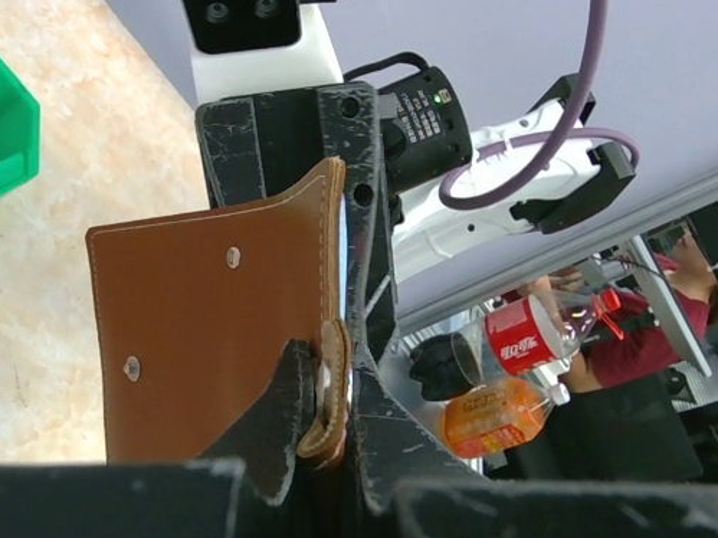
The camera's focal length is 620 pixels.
> Am I right that the spot at pixel (500, 12) is closer to the camera than the spot at pixel (456, 269), or not? (yes/no)
Yes
> What is the depth separation between the spot at pixel (623, 204) and the spot at pixel (576, 439), the farther of the two?
193.3 cm more distance.
> Find the distance between the spot at pixel (646, 118) and the camera.
Its depth is about 82.8 cm.
> Estimate depth: the spot at pixel (652, 266).
Roughly 109.6 cm.
> Give the depth of the spot at pixel (538, 9) relative to the camera.
76.3 cm.
